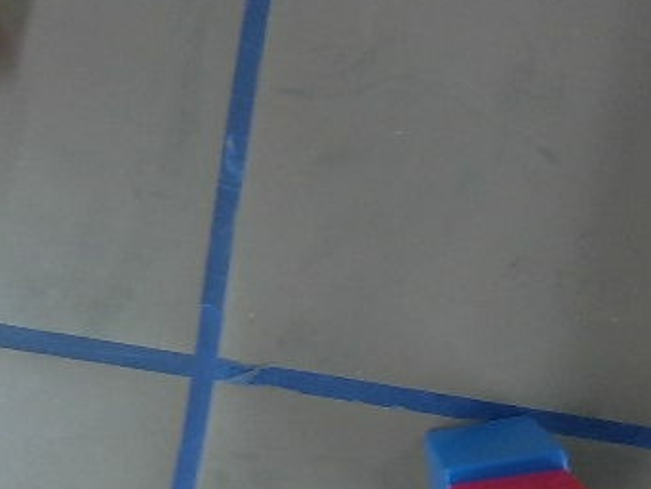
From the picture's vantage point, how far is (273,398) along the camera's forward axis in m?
0.38

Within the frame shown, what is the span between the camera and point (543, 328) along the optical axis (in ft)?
1.25

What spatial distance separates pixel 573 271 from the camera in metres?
0.38

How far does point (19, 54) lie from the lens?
1.189 ft

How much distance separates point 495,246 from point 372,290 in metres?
0.06

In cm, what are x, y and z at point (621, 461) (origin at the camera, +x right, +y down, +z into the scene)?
(13.3, 9.8, 38.9)

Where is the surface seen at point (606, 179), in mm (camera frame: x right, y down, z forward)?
(120, -28, 379)

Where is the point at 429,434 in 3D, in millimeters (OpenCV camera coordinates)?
(45, 83, 381)

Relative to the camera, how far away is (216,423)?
14.90 inches

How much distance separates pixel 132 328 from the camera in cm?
37.4

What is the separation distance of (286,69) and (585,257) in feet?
0.49

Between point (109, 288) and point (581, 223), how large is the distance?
0.20 metres

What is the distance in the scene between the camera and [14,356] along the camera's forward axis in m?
0.37

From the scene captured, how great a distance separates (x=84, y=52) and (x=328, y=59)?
0.10 m

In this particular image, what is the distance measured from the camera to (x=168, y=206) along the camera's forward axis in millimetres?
370

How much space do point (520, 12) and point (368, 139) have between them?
8.1cm

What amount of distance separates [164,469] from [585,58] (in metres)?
0.25

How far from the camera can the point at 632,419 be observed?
1.273 feet
